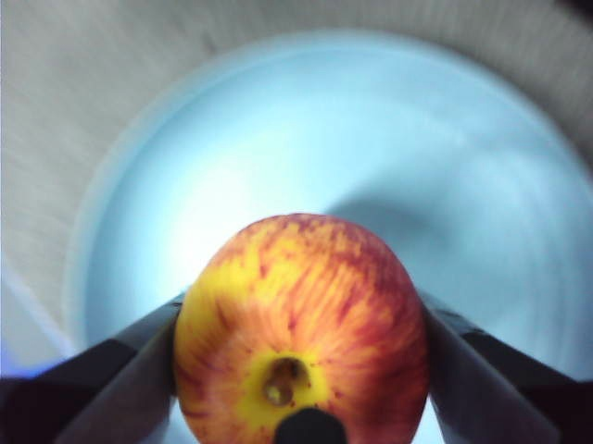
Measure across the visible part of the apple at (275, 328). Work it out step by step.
Physical span ≈ 6.1 cm
Opposite edges: (175, 328), (423, 328)
Apparent span = 423 - 175 = 248 px
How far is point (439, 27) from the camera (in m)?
0.173
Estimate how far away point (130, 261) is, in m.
0.183
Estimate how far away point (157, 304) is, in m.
0.186
